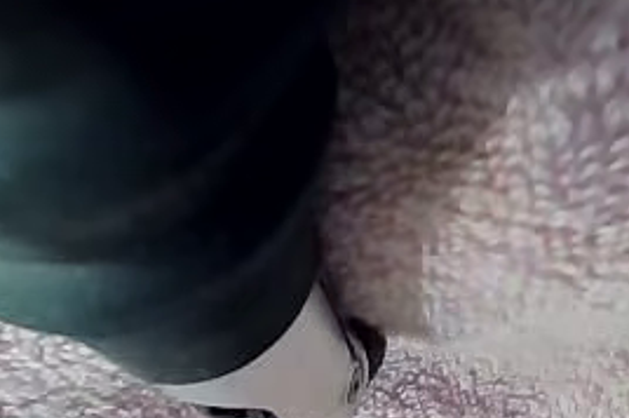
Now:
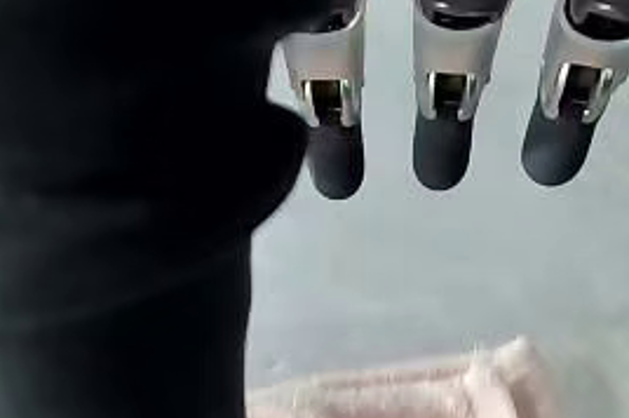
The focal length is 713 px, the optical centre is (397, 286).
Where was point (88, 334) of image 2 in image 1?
on the gripper
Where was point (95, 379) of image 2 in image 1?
on the gripper
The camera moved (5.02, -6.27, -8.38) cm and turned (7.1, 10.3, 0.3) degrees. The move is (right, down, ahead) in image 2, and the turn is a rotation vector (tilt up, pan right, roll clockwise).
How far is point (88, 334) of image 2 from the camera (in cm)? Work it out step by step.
Same point in image 1: it moves with the camera, so can't triangulate
Depth: about 6.0 cm
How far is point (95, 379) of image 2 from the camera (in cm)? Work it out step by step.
Same point in image 1: it moves with the camera, so can't triangulate
Depth: about 6.2 cm
